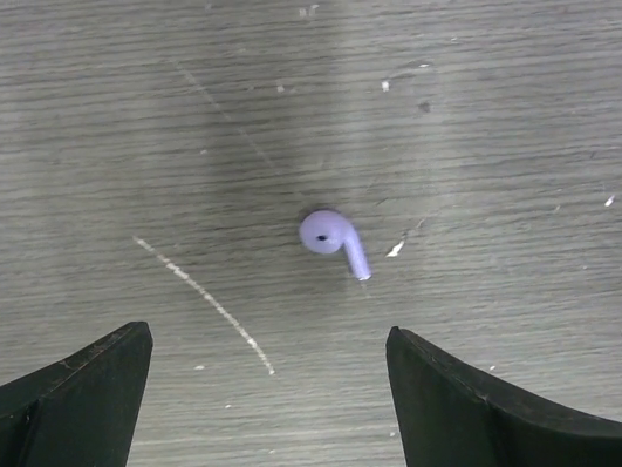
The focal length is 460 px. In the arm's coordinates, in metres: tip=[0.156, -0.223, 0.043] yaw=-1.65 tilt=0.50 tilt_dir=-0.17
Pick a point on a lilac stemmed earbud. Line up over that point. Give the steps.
Lilac stemmed earbud: at (326, 231)
Spot straight below the gripper: (262, 295)
Error right in the picture ≈ 0.022 m
Error up in the picture ≈ 0.028 m
Picture right, in the arm's axes = (cos(yaw), sin(yaw)) = (cos(-1.65), sin(-1.65)) = (-0.079, -0.997)
Picture up, in the arm's axes = (-sin(yaw), cos(yaw)) = (0.997, -0.079)
Move = error right × picture right + error up × picture up = 0.022 × (-0.079, -0.997) + 0.028 × (0.997, -0.079) = (0.026, -0.024) m
Target = tip + move = (0.156, -0.223) + (0.026, -0.024) = (0.182, -0.247) m
Distance to move = √(0.026² + (-0.024)²) = 0.035 m
Already lined up (within 0.02 m)? 0.035 ≥ 0.02, so no
